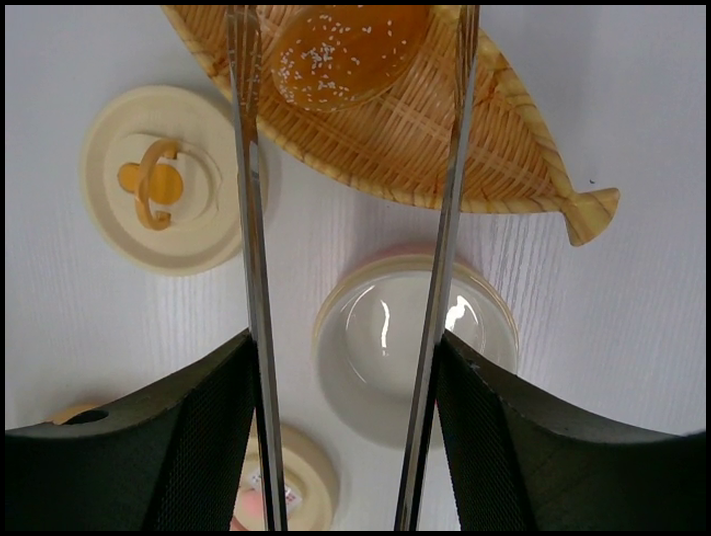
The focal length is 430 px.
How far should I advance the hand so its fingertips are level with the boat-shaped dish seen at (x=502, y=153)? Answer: Around 0.118 m
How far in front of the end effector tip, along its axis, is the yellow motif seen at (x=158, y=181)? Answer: Around 0.127 m
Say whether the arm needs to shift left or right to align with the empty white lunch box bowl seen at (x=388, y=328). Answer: Right
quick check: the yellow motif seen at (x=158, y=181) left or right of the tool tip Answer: Left
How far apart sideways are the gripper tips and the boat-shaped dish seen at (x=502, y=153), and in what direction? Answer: Right: 0.084 m
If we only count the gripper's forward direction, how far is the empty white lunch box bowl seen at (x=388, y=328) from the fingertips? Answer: Around 0.069 m
